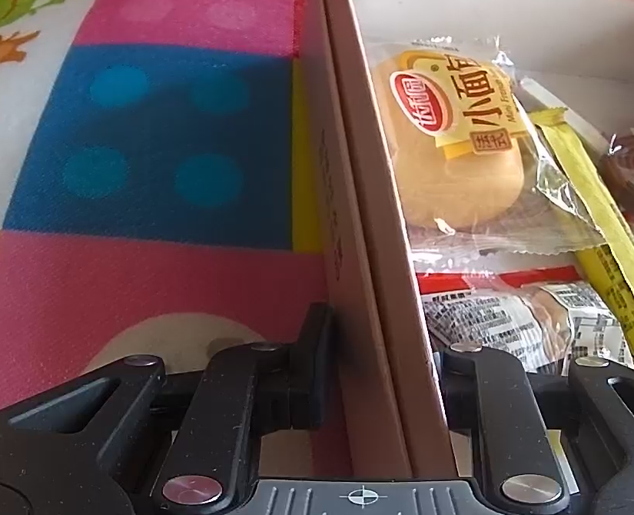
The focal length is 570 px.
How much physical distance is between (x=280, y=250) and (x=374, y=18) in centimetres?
10.4

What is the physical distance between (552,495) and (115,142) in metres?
0.19

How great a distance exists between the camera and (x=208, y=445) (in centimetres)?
7.3

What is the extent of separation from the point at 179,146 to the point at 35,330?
3.31 inches

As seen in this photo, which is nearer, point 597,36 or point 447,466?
point 447,466

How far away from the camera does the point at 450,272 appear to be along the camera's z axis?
0.18 metres

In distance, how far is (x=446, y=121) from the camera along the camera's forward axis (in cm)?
18.0

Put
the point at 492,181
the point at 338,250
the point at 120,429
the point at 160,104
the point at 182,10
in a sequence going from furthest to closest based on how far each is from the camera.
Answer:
the point at 182,10
the point at 160,104
the point at 492,181
the point at 338,250
the point at 120,429

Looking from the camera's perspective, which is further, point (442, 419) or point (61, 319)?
point (61, 319)

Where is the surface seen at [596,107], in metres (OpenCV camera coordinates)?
(0.133, -0.069, 0.244)

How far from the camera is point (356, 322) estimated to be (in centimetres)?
12.8

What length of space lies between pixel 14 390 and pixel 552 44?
256mm

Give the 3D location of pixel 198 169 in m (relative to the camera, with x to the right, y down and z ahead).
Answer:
(-0.042, -0.030, 0.198)

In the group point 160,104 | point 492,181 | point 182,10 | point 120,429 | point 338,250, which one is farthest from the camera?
point 182,10

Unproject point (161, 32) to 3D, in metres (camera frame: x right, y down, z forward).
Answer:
(-0.070, -0.097, 0.235)

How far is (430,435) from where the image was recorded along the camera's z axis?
0.09 metres

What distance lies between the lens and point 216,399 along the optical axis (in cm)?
8.4

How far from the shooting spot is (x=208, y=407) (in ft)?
0.27

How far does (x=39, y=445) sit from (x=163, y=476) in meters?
0.02

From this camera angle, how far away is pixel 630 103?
0.826ft

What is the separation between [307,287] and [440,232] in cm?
4.8

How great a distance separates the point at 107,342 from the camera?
0.16m

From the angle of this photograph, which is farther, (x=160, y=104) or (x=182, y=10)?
(x=182, y=10)
